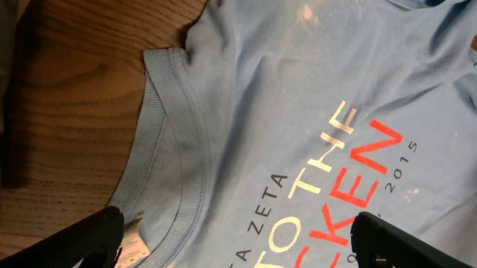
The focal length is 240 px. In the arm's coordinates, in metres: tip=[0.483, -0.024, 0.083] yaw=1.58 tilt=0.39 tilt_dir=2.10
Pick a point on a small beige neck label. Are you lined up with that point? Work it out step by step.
Small beige neck label: at (136, 251)
Spot straight below the gripper: (197, 150)
Error right in the picture: about -0.048 m
Error up in the picture: about -0.073 m
Picture right, in the arm's axes = (cos(yaw), sin(yaw)) = (cos(1.58), sin(1.58)) = (-0.009, 1.000)
Picture up, in the arm's axes = (-sin(yaw), cos(yaw)) = (-1.000, -0.009)
Move = error right * picture right + error up * picture up = -0.048 * (-0.009, 1.000) + (-0.073) * (-1.000, -0.009) = (0.073, -0.047) m
New position = tip + move = (0.483, -0.024) + (0.073, -0.047) = (0.556, -0.071) m
Distance to move = sqrt(0.073^2 + (-0.047)^2) = 0.087 m
Lined up (within 0.02 m)? 0.087 >= 0.02, so no
